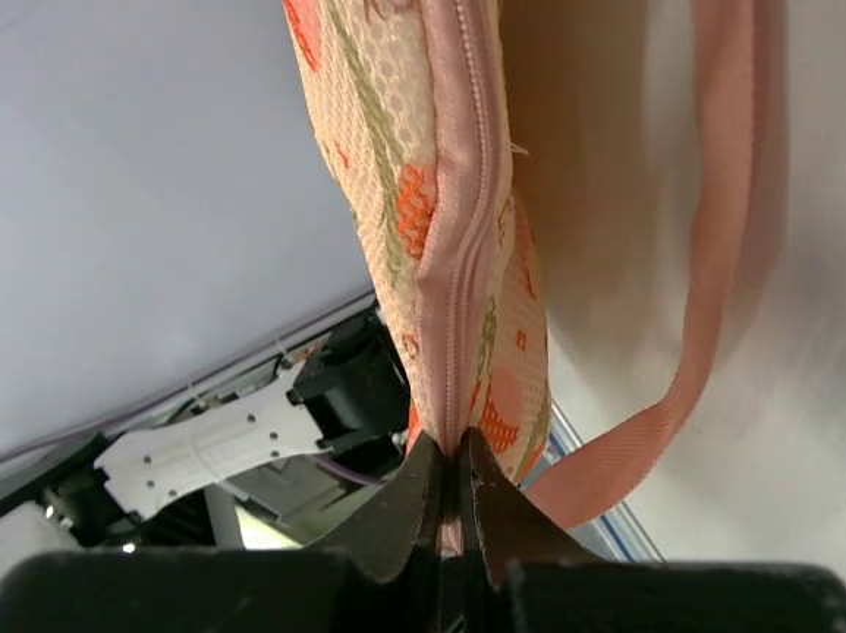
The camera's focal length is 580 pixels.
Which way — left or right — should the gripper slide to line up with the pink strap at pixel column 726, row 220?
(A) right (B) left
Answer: (A)
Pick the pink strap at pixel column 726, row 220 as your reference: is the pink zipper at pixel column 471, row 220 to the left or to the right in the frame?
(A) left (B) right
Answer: (A)
